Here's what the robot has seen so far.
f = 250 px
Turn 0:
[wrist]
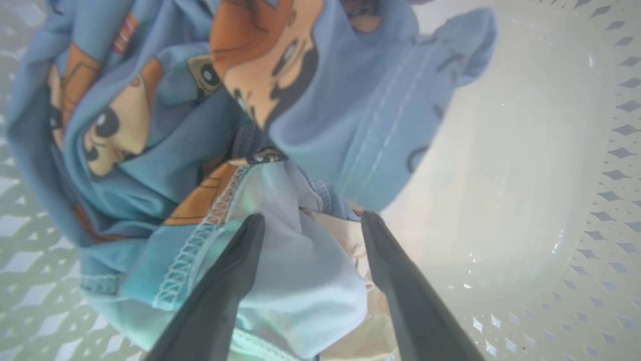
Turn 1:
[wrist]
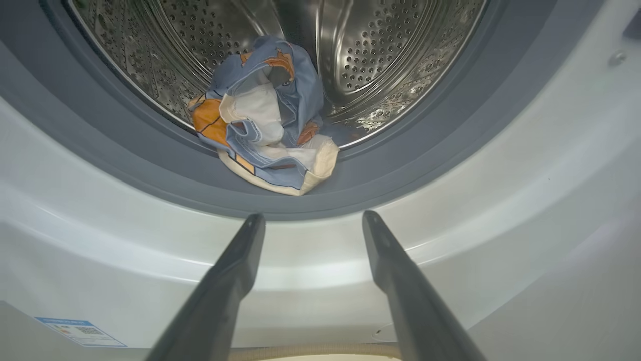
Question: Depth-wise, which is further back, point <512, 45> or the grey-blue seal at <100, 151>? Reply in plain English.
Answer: the grey-blue seal at <100, 151>

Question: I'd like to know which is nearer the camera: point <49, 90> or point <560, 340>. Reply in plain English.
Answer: That's point <49, 90>.

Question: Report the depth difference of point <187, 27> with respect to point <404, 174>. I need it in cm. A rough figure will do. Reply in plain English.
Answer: 23 centimetres more distance.

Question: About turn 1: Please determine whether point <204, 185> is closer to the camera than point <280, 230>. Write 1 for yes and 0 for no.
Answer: 1

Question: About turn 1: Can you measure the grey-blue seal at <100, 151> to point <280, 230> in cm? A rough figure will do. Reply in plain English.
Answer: 13 centimetres or so.

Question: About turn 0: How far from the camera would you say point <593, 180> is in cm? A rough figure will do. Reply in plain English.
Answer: That's 12 centimetres.

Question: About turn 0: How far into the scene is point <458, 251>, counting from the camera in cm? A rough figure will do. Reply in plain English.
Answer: The camera is 16 centimetres from point <458, 251>.

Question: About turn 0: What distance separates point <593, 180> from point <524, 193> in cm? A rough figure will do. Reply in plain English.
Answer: Around 3 centimetres.

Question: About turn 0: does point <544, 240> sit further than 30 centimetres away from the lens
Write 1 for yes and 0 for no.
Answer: 0

